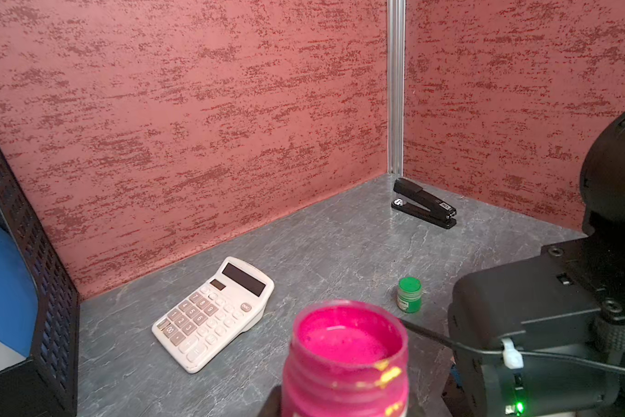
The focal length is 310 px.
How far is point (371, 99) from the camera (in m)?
0.815
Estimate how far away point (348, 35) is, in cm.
71.4
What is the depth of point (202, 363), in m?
0.373
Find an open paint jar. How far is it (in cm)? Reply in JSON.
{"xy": [346, 392], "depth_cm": 6.4}
